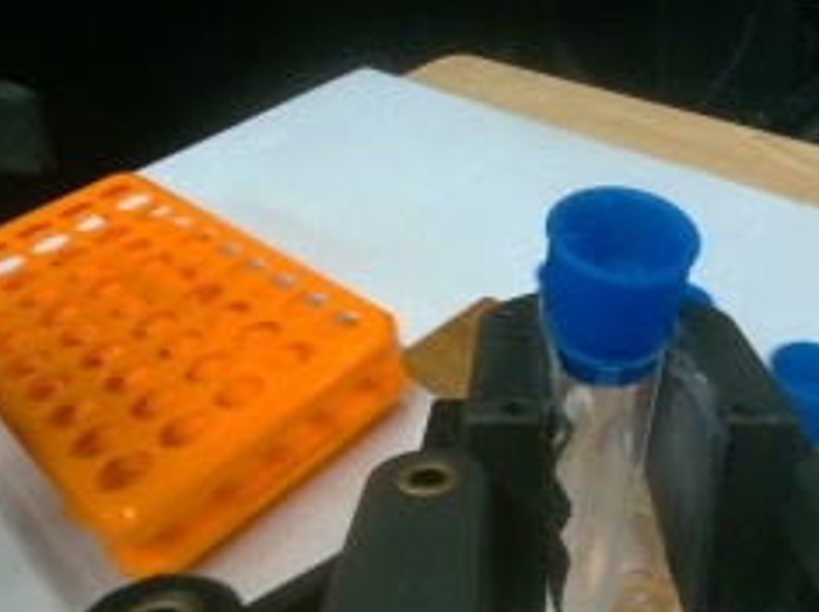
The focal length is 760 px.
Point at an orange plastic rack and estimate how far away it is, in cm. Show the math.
Position in the image: (159, 375)
Endpoints: (23, 440), (274, 250)
Apparent size = √((274 − 23)² + (440 − 250)²) = 315 px
Real size ≈ 12.2 cm
Distance = focal length × real size ÷ apparent size = 760 × 12.2 ÷ 315 = 29.4 cm
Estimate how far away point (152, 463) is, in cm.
24.9
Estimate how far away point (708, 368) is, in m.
0.08
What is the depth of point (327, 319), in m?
0.30
